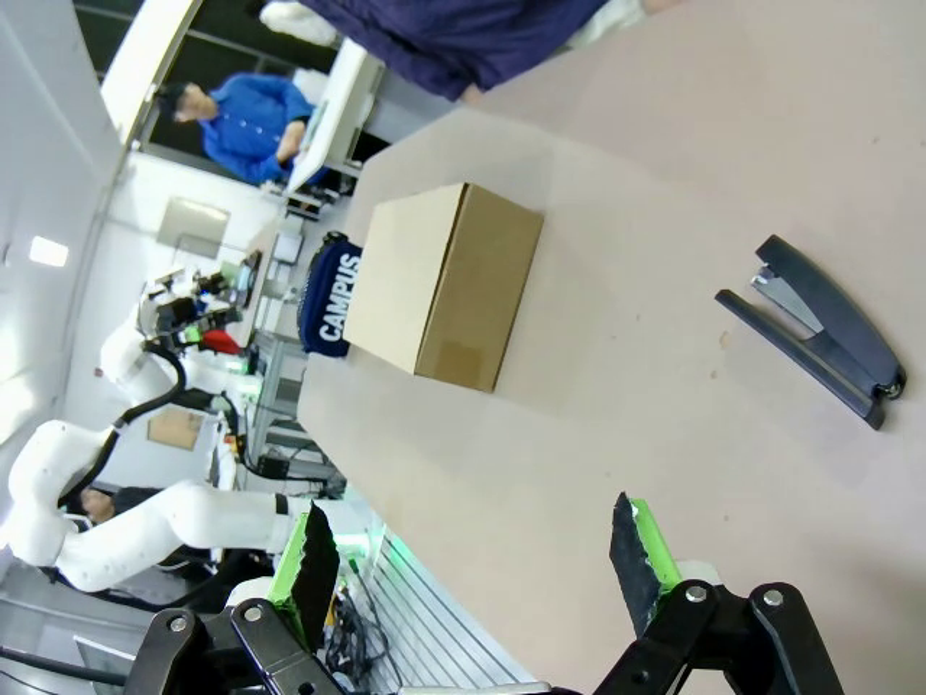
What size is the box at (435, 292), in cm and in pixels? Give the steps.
True span ≈ 18.0 cm
Endpoints: (413, 372), (467, 184)
Apparent span = √((467 − 413)² + (372 − 184)²) = 196 px
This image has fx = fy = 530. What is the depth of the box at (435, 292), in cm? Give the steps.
Distance = focal length × true span ÷ apparent span = 530 × 18.0 ÷ 196 = 48.7 cm
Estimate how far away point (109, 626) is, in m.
2.783
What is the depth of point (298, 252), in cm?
570.7
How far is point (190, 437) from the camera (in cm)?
302.1
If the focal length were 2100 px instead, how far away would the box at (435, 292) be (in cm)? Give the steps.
Distance = focal length × true span ÷ apparent span = 2100 × 18.0 ÷ 196 = 192.9 cm
